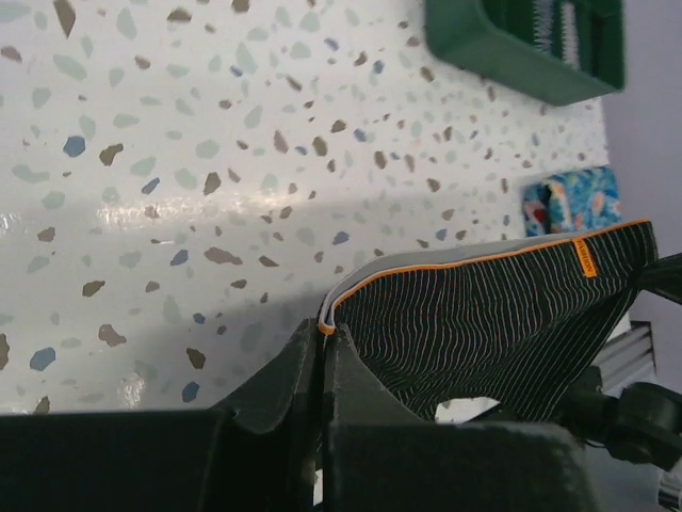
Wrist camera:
So how far away from us is the spot at pixel (112, 46) in this picture, in cm? No need to be exact.
About 30 centimetres.
Based on this photo, what's the distance between the spot at pixel (155, 331) and the spot at pixel (112, 46), in cm? No need to be exact.
About 21 centimetres.
What's the depth to the spot at pixel (201, 337), in cm? No need to be exact.
About 33 centimetres.
From the camera's point of view, which is nearer: the spot at pixel (329, 41) or the spot at pixel (129, 382)?
The spot at pixel (129, 382).
how about the spot at pixel (619, 490), is it farther than 120 centimetres from the camera
No.
